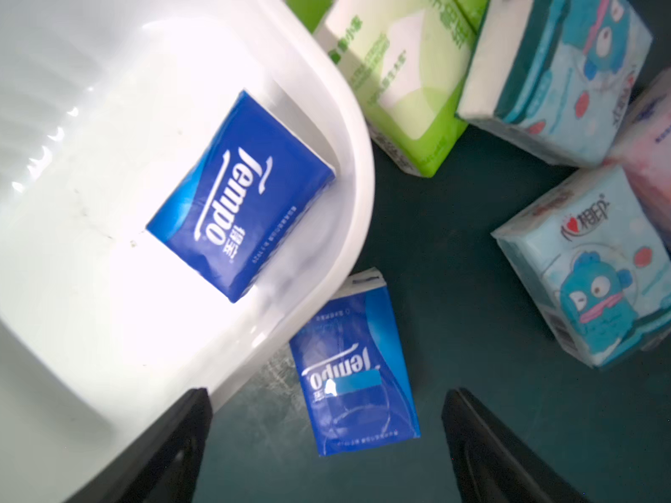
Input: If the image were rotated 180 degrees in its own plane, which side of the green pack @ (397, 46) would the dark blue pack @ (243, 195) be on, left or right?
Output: Right.
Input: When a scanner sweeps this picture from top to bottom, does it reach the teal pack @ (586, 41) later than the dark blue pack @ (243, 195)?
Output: No.
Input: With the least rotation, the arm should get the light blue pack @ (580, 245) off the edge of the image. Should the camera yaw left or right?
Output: Left.
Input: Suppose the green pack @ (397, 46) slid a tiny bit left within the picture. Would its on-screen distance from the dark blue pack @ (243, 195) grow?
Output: No.
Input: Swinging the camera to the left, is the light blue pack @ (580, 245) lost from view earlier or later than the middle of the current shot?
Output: Earlier.
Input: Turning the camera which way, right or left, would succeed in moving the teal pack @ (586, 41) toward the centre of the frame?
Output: Right.
